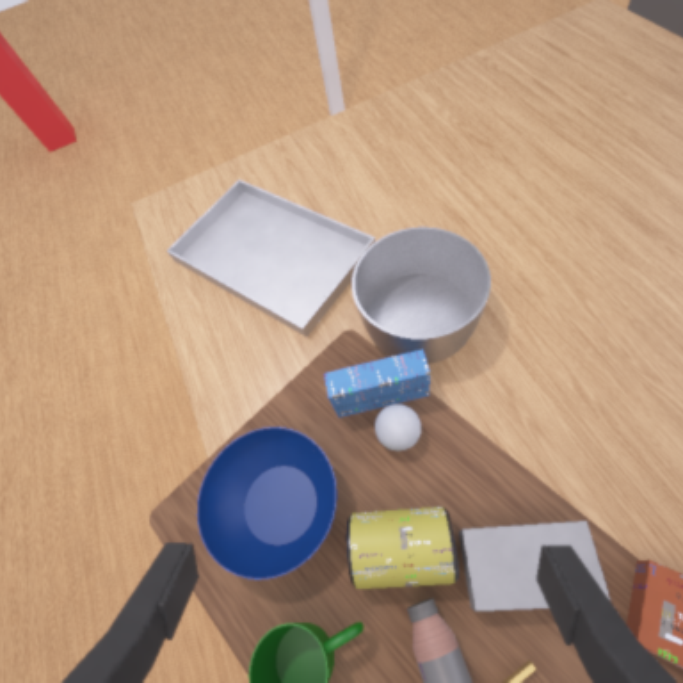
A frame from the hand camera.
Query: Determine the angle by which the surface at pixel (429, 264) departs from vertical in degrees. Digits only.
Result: 9
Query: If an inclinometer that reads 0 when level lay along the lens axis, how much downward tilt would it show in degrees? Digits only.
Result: 60
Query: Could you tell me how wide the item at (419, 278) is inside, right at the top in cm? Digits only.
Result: 17.1
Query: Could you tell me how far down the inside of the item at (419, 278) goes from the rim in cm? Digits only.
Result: 9.1
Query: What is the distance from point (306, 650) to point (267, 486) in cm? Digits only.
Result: 17.9
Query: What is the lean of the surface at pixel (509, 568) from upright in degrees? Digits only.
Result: 90
